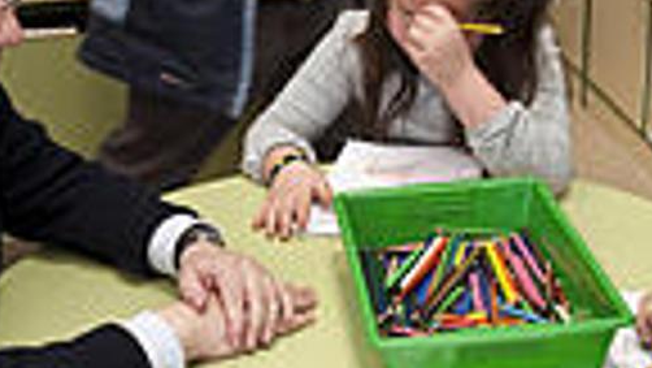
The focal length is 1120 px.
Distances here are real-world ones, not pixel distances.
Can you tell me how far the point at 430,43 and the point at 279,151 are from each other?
10.6 inches

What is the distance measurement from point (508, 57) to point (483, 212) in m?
0.35

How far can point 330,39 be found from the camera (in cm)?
178

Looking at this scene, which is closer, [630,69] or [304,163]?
[304,163]

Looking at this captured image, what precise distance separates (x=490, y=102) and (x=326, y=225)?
292 millimetres

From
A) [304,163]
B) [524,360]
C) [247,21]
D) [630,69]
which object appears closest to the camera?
[524,360]

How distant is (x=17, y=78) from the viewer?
105 inches

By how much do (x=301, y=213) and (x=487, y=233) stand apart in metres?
0.25

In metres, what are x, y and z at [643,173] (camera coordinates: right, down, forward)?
(0.96, -0.03, 3.34)

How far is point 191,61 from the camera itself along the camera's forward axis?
6.86ft

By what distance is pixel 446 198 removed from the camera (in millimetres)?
1383

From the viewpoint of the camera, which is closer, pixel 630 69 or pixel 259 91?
pixel 259 91

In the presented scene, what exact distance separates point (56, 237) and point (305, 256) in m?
0.32

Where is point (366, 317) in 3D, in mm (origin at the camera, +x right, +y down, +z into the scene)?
(41, 132, 1108)

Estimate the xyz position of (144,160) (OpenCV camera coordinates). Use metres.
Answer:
(-0.36, -0.05, 2.25)

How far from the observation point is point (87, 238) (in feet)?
4.66

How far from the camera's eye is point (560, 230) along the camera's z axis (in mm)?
1282

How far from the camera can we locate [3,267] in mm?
1401

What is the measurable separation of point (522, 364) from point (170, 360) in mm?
356

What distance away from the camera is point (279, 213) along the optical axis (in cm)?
148

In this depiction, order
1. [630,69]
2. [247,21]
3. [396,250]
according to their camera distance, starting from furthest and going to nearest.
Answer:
[630,69] → [247,21] → [396,250]

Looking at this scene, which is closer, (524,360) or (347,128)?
(524,360)

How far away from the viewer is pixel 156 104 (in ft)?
7.14
